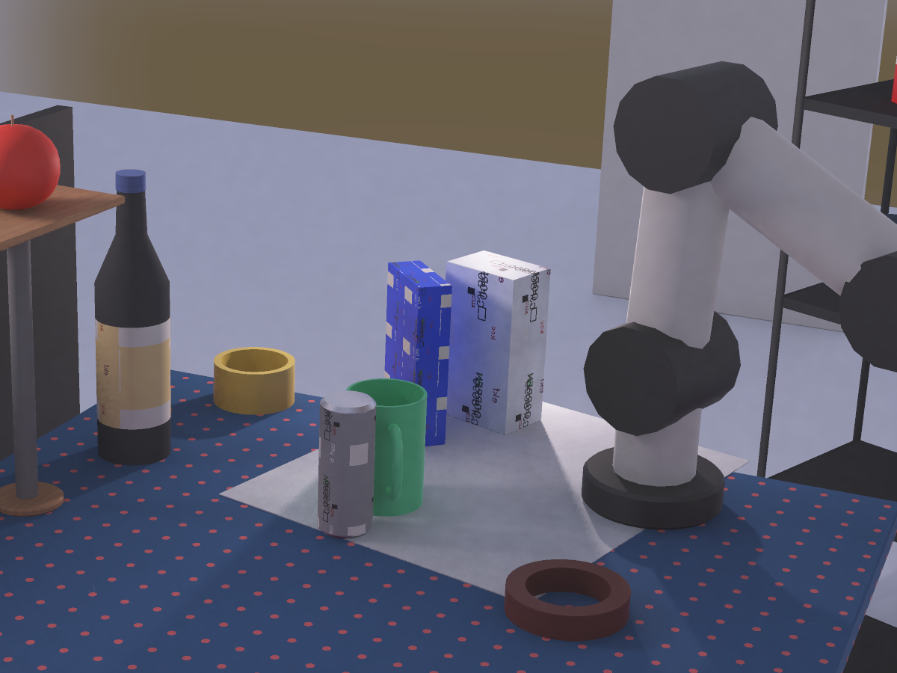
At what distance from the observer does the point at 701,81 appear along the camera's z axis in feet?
5.514

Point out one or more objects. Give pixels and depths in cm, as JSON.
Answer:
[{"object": "box", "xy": [420, 337], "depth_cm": 193.6}, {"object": "bottle", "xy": [132, 338], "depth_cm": 185.7}]

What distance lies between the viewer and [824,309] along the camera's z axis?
9.423 feet

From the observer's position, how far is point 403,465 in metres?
1.793

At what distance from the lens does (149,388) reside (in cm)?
188.1

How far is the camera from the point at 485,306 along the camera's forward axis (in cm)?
199.7

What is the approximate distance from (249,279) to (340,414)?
3429mm

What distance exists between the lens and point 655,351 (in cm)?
174.9

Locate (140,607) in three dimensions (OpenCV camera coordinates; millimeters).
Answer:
(-269, 237, 1606)

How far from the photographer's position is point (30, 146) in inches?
66.06

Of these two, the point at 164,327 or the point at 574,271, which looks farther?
the point at 574,271

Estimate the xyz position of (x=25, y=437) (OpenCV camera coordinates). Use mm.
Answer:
(-408, 98, 1771)

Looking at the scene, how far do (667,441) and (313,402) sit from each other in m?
0.471

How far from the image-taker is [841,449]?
10.430 ft

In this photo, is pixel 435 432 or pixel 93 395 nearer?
pixel 435 432

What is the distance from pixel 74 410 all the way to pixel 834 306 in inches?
49.10

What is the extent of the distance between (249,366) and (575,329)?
2743 mm

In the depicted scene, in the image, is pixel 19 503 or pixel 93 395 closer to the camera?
pixel 19 503
